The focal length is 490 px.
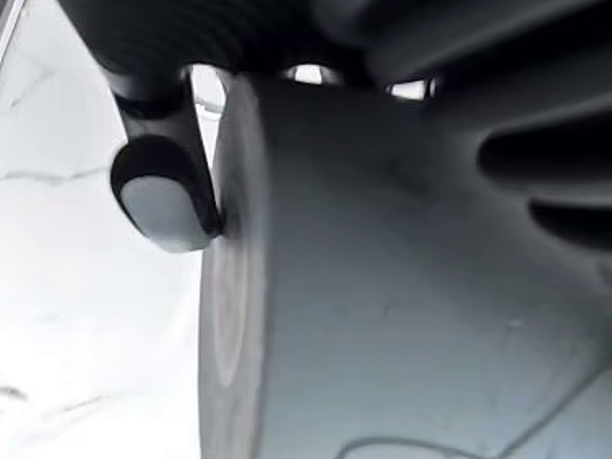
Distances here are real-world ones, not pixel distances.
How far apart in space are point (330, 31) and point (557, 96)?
0.109 ft

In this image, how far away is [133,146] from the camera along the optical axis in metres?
0.103

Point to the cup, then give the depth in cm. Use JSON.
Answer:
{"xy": [416, 364], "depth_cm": 7.5}

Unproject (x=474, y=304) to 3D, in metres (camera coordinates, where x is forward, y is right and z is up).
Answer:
(0.076, 0.027, -0.012)

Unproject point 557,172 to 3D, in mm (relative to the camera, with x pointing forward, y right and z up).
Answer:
(63, 33, 7)

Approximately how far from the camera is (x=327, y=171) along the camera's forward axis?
0.079 m

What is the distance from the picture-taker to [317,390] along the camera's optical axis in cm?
7.3

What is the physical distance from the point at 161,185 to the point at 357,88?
0.042 m

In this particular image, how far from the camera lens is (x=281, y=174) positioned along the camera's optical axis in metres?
0.079

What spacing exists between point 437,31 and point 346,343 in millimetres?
44

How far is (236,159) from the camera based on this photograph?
0.322ft

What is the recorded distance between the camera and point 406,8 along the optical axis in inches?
2.56

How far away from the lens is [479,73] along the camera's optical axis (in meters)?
0.065

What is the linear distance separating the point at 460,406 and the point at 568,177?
3.9cm

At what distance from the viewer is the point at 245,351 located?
83 millimetres
